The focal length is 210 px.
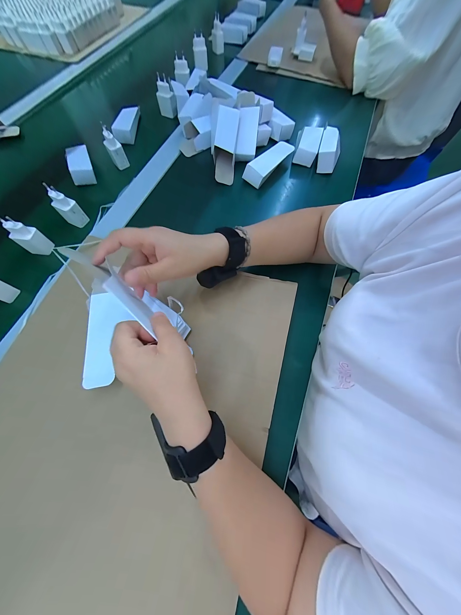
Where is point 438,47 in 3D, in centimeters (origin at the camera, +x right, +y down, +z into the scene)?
(48.7, -61.0, 49.2)

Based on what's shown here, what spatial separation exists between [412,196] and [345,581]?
31.2 cm

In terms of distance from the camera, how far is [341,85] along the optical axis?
0.626m

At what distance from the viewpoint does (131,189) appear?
57.6 centimetres

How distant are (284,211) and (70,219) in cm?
48.3

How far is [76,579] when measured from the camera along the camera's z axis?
25.6cm

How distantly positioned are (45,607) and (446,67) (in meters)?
1.235

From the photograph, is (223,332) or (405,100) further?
(405,100)

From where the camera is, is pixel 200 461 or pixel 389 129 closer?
pixel 200 461

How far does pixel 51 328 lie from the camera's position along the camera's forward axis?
48.7 cm

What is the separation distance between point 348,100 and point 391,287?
0.719m

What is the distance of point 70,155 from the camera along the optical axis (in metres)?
0.456

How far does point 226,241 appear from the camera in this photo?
10.36 inches

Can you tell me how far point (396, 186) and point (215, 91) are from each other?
80.1 centimetres

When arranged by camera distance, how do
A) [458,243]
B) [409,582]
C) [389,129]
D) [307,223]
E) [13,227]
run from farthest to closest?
[389,129]
[13,227]
[307,223]
[458,243]
[409,582]

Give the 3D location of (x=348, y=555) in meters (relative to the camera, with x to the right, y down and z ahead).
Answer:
(0.089, 0.186, 0.158)

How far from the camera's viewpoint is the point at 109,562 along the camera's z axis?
10.99 inches

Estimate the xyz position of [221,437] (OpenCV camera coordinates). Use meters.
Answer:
(-0.008, 0.122, 0.197)

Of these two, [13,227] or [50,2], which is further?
[50,2]

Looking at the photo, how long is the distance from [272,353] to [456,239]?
0.770 ft

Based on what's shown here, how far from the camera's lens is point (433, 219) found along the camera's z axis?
178 millimetres

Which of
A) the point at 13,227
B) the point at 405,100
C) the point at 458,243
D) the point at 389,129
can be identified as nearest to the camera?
the point at 458,243

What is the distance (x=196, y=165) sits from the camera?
47.5cm
